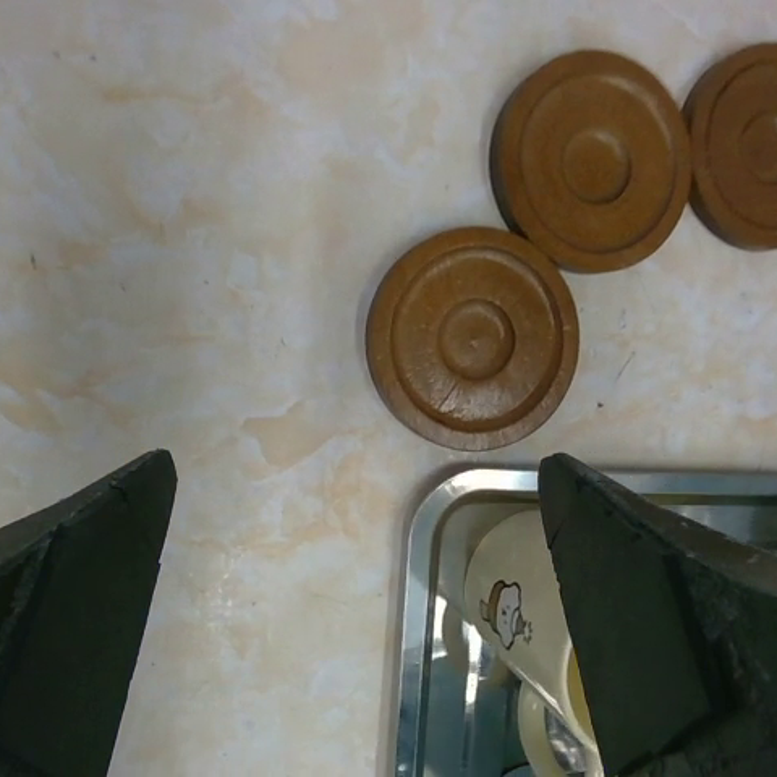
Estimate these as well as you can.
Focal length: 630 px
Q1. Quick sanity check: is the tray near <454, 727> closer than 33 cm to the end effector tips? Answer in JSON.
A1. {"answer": true}

